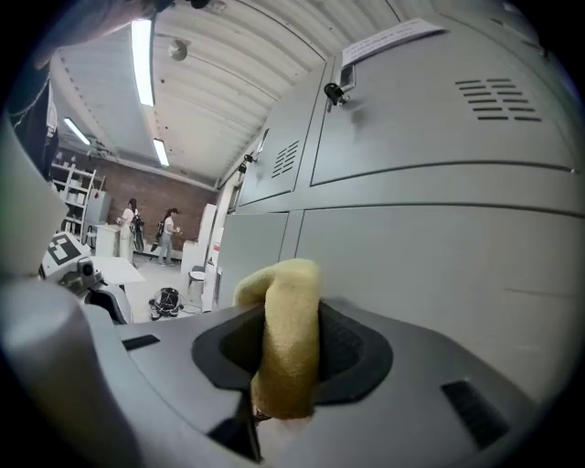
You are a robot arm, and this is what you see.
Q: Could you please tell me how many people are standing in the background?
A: Two people
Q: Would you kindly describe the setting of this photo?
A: It is an indoor workspace with grey metal cabinets, shelving and a white ceiling.
Q: which of the cloth at pixel (285, 344) and point (360, 275) does the camera see from farther away
A: Point (360, 275).
Q: How much distance separates the camera from point (169, 283), in cm?
A: 245cm.
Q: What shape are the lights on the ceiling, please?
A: Long, narrow strips
